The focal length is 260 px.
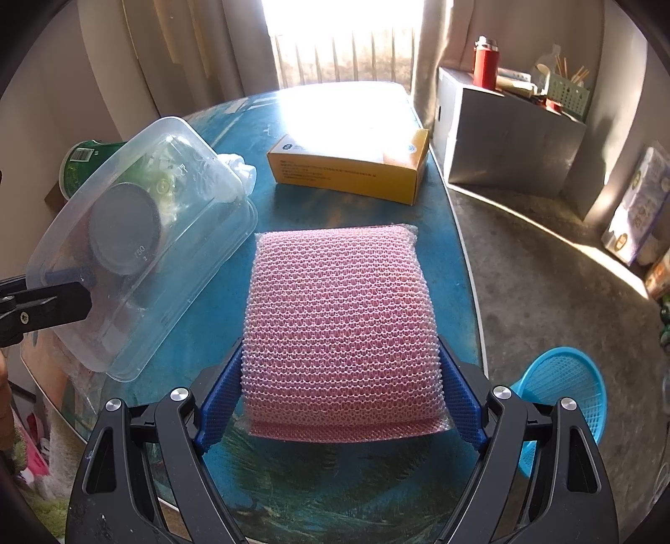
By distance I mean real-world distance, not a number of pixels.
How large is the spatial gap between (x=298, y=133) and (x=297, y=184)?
0.044 meters

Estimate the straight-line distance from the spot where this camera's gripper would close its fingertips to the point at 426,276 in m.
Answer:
0.060

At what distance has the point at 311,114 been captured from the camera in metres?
0.286

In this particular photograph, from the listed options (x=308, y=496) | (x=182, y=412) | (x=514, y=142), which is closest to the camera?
(x=182, y=412)

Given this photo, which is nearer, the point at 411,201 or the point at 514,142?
the point at 411,201

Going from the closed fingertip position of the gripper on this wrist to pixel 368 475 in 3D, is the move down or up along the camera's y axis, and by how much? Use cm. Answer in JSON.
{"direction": "down", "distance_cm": 5.1}

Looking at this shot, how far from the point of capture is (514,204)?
2.615 feet

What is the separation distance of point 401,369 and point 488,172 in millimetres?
973

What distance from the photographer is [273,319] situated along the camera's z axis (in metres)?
0.099

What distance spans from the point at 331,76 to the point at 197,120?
1818mm

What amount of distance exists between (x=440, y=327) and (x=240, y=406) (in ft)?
0.358

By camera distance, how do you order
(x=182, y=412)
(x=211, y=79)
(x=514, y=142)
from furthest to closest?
(x=211, y=79)
(x=514, y=142)
(x=182, y=412)

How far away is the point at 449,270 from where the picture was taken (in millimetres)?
141

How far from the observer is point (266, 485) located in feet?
0.286

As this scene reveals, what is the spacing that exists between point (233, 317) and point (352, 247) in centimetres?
7.9

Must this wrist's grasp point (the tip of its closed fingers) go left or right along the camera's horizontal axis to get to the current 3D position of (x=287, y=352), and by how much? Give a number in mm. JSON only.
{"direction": "left", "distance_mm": 22}

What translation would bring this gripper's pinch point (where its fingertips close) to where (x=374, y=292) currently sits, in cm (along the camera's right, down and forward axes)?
(1.2, -3.0, -2.6)

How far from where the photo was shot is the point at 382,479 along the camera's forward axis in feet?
0.284

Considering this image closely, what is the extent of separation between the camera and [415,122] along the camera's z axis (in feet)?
0.827

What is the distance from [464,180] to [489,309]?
52.4 cm

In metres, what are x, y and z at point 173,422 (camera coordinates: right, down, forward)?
(-0.050, 0.043, 0.054)

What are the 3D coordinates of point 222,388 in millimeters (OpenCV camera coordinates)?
(-43, 40, 78)

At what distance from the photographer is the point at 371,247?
0.116 metres

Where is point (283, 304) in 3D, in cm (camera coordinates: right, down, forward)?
(-2.4, 1.1, 10.3)

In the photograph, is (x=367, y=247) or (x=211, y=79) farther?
(x=211, y=79)

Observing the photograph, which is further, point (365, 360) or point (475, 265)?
point (475, 265)

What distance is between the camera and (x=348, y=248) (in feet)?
0.381
